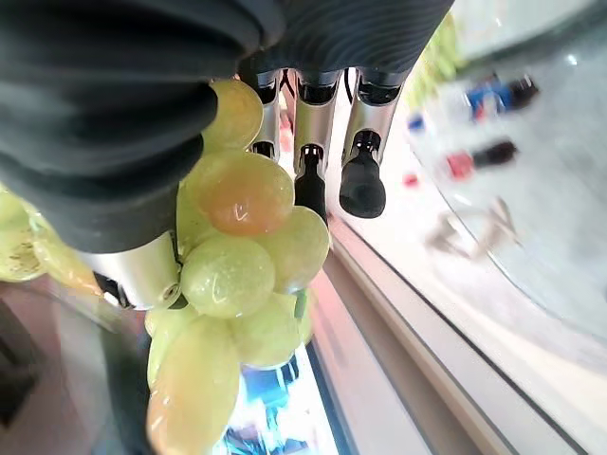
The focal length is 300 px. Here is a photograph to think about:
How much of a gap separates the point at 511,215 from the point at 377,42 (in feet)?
2.404

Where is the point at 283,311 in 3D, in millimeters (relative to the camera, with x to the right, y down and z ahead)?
(-3, 23, 100)

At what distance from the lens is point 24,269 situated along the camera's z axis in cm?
8.7

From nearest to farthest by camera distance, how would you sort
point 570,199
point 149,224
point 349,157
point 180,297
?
point 149,224 < point 180,297 < point 349,157 < point 570,199

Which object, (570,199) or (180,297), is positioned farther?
(570,199)

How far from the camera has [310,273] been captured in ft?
0.329

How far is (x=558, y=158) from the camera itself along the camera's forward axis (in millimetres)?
529

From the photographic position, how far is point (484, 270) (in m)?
0.780

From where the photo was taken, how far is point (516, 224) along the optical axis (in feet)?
2.130

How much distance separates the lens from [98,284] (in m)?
0.074

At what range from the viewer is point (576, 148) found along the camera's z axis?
0.495 metres

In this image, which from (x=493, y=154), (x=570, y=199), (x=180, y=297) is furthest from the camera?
(x=493, y=154)

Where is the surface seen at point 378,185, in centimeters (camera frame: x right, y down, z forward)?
(3.9, -2.6, 13.5)

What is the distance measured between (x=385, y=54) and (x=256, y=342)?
9.2 centimetres

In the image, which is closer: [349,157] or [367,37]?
[367,37]

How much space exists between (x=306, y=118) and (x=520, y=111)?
0.624m

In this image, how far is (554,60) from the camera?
0.484 meters

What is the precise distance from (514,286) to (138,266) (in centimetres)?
85.9

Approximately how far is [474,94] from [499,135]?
0.337 ft

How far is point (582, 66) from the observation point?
1.467 feet

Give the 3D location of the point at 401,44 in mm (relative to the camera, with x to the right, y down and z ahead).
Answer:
(29, -52, 78)

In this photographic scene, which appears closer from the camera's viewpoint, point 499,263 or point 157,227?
point 157,227

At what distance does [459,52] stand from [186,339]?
803 millimetres
